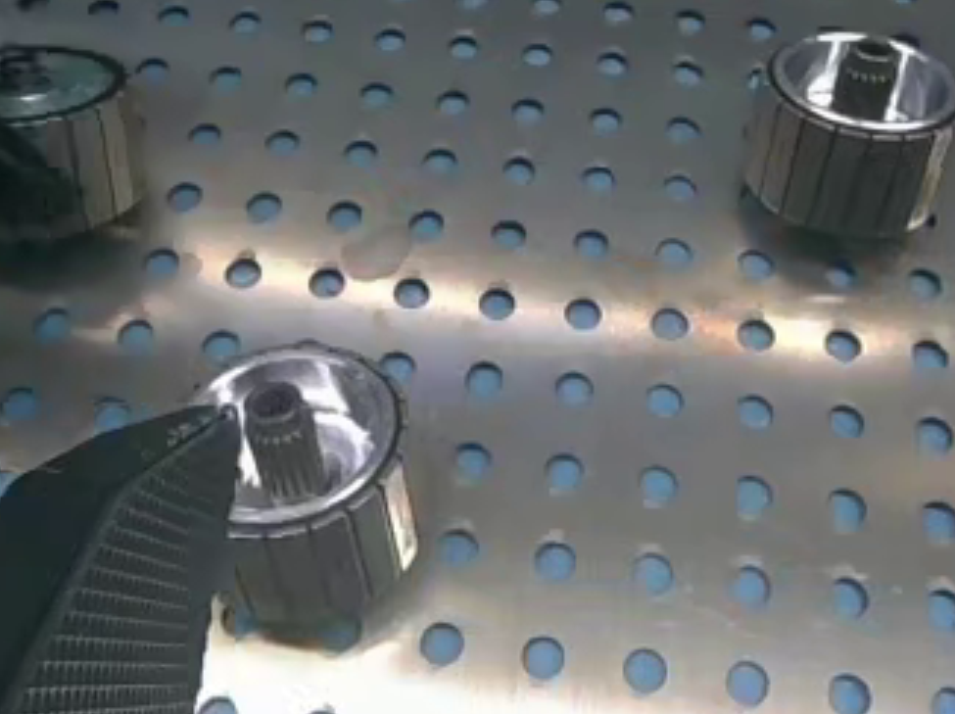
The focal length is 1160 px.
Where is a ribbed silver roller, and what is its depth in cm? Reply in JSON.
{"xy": [853, 119], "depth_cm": 20.8}
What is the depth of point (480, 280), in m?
0.226
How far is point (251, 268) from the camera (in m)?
0.229
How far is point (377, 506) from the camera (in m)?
0.166
